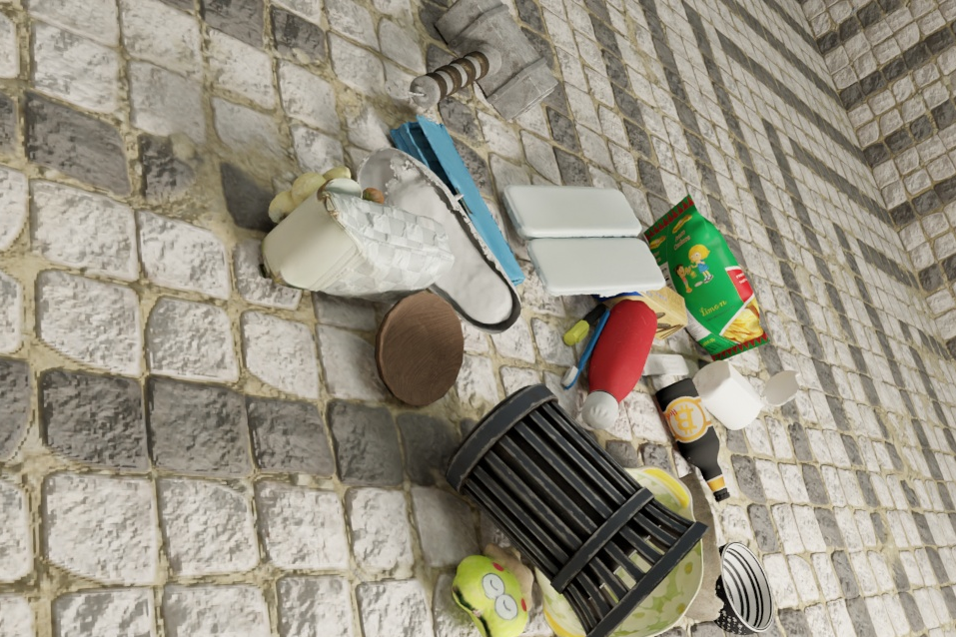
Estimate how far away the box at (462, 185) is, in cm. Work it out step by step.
Opposite edges: (392, 128), (524, 280)
Actual span parallel to the image plane ≈ 24.8 cm
Apparent span = √((524 − 392)² + (280 − 128)²) = 201 px
Focal length ≈ 920 px
Depth = focal length × actual span / apparent span = 920 × 24.8 / 201 = 113.5 cm
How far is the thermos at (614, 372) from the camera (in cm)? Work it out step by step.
Opposite edges: (639, 300), (594, 429)
Actual span parallel to the image plane ≈ 18.4 cm
Apparent span = √((639 − 594)² + (429 − 300)²) = 137 px
Depth = focal length × actual span / apparent span = 920 × 18.4 / 137 = 123.6 cm
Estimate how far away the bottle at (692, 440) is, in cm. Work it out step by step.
Opposite edges: (670, 384), (723, 500)
Actual span parallel to the image plane ≈ 18.5 cm
Apparent span = √((723 − 670)² + (500 − 384)²) = 128 px
Depth = focal length × actual span / apparent span = 920 × 18.5 / 128 = 133.0 cm
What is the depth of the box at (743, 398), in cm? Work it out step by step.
Opposite edges: (693, 377), (796, 393)
Actual span parallel to the image plane ≈ 16.4 cm
Apparent span = √((796 − 693)² + (393 − 377)²) = 104 px
Depth = focal length × actual span / apparent span = 920 × 16.4 / 104 = 145.1 cm
